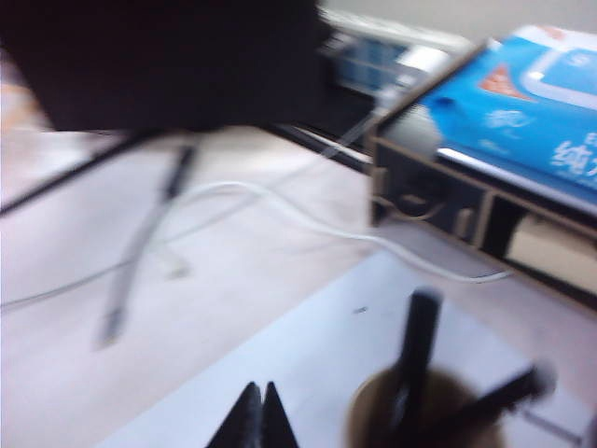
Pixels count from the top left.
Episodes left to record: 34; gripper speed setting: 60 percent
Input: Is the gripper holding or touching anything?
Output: The view is too blurry to be sure, but dark finger-like parts at the bottom overlap a round tan object.
Input: The gripper must shift which way to line up with the spot at (424, 418), left or right? Tell me briefly.
Output: I'm going with right.
Input: image from the wrist: is it up or down to get on the spot at (424, 418)
Tell me briefly.
Output: Direction: down.
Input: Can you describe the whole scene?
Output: This is a blurry, tilted view of a pale tabletop with a white sheet and some cables on it. A blue plastic package sits on top of a dark, open-fronted shelf at the right, and a large black object fills the upper left. Black parts and a round tan object are at the bottom.
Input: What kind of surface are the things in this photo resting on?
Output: They are on a pale, light-coloured tabletop or desk.
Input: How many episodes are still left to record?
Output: There are 34 episodes left to record.
